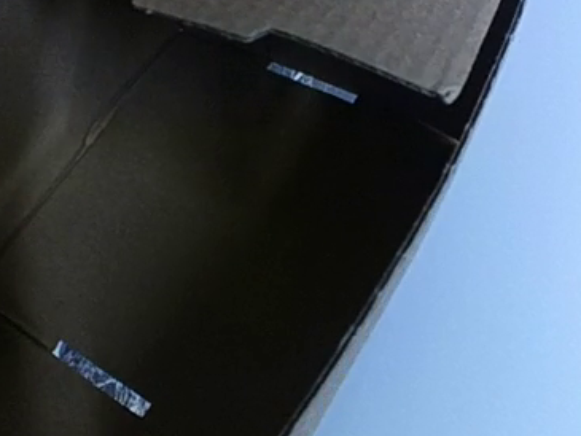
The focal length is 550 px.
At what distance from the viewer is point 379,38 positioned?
8.5cm

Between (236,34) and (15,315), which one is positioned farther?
(15,315)

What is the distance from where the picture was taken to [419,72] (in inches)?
3.24

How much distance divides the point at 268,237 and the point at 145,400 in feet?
0.154

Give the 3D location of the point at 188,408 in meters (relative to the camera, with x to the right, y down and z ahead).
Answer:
(-0.021, 0.041, 0.110)

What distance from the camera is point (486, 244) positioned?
1.647 ft

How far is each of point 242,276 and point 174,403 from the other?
0.033 meters

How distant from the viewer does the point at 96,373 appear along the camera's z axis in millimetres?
115

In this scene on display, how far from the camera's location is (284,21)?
3.44 inches

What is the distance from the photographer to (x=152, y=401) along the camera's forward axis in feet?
0.364

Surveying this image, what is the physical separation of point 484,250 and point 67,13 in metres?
0.457

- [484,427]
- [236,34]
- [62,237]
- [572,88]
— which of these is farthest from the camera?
[484,427]

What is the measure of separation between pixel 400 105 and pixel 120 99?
0.259 ft

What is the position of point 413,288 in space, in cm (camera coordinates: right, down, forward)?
(12.2, 7.0, 53.1)

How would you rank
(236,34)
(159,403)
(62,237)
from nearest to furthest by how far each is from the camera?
1. (236,34)
2. (159,403)
3. (62,237)

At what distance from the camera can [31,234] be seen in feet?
0.438

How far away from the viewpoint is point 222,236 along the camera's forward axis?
12.9 cm

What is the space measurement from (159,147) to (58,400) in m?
0.070

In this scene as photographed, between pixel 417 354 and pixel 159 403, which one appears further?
pixel 417 354

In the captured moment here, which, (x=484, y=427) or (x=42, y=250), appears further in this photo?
(x=484, y=427)

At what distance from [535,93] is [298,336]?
17.47 inches

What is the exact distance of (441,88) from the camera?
81 mm

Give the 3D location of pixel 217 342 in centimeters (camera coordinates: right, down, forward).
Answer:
(-1.6, 2.7, 11.7)
